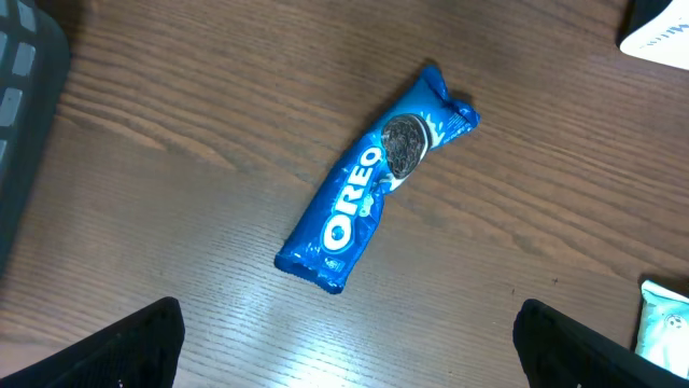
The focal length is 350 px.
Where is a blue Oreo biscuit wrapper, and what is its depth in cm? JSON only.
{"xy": [426, 119], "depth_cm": 26.1}
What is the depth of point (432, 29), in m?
0.288
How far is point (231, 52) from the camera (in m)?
0.286
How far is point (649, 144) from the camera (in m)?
0.297
